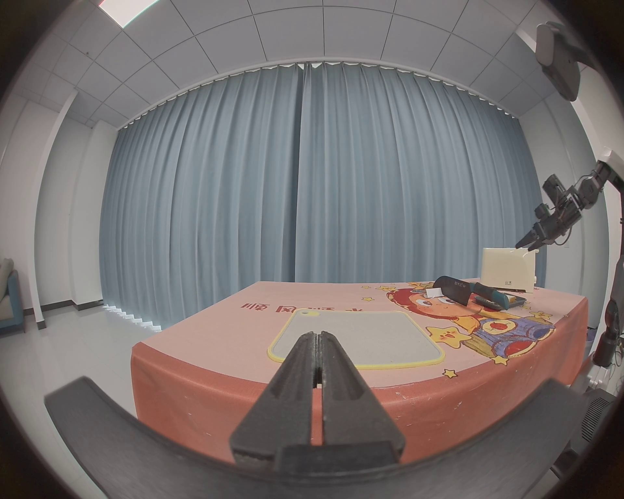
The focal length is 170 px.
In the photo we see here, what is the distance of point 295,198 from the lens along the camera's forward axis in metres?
1.209

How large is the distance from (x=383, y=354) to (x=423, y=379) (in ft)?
0.219

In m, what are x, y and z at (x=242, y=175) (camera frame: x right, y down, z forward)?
(-0.551, -0.585, 1.226)

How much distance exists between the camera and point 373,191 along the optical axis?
1.190 metres

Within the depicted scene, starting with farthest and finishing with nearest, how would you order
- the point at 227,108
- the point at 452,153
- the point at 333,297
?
the point at 227,108 → the point at 452,153 → the point at 333,297

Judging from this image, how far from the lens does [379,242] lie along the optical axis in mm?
1181

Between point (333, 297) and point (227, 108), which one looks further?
point (227, 108)

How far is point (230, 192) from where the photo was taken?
1282 millimetres

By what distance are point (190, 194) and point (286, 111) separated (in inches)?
44.28

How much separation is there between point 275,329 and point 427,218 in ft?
4.372

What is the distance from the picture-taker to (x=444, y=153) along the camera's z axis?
1.122 m

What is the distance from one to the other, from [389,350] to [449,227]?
55.05 inches

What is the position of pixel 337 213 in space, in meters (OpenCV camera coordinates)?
(0.185, -0.262, 1.227)

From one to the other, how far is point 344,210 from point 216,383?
1211 millimetres

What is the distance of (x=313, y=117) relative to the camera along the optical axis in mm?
1203

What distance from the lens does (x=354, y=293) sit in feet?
1.771

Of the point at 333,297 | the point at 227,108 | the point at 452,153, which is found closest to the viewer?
the point at 333,297

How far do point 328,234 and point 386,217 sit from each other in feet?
1.479

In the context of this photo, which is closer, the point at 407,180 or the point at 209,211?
the point at 407,180

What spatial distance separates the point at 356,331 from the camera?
275 millimetres

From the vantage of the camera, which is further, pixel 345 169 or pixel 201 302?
pixel 201 302

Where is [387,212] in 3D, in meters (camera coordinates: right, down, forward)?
(0.562, -0.270, 1.177)

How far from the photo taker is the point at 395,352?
0.205 meters
